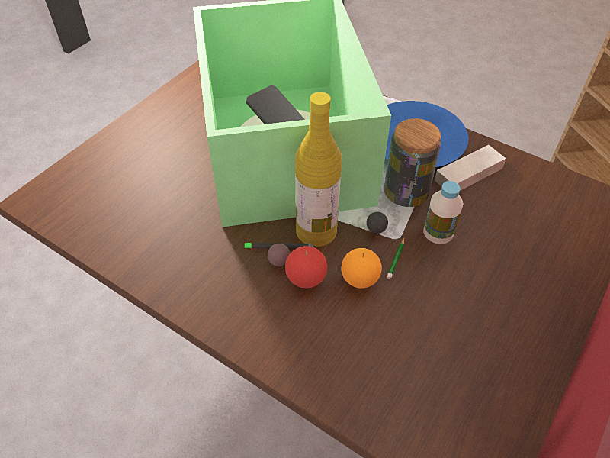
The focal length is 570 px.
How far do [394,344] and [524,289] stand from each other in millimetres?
257

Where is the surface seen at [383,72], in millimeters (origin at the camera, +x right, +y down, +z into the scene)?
(371, -734, 2703)

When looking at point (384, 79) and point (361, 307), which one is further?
point (384, 79)

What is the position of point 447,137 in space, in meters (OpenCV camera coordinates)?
(0.304, -0.196, 1.227)

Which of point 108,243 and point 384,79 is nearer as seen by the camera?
point 108,243

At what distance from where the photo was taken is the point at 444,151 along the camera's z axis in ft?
3.931

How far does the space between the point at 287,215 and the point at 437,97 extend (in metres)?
1.726

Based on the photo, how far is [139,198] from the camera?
3.676ft

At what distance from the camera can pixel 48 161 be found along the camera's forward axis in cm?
230.9

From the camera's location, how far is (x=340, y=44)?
3.859ft

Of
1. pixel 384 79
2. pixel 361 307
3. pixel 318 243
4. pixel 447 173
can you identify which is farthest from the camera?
pixel 384 79

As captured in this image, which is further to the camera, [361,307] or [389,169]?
[389,169]

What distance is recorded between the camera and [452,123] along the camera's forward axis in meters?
1.239

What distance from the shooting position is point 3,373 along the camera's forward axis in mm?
1718

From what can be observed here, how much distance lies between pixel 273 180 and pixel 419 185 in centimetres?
27.2

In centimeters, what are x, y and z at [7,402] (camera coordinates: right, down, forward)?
(-86.1, 50.1, 166.0)

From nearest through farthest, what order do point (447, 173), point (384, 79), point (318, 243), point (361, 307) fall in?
1. point (361, 307)
2. point (318, 243)
3. point (447, 173)
4. point (384, 79)

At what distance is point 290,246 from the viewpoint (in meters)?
1.034

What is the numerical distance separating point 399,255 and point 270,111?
355mm

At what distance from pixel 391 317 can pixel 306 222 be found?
0.217m

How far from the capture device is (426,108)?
4.164 feet

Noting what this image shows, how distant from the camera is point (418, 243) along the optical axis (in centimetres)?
104.9

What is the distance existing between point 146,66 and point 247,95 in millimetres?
1603
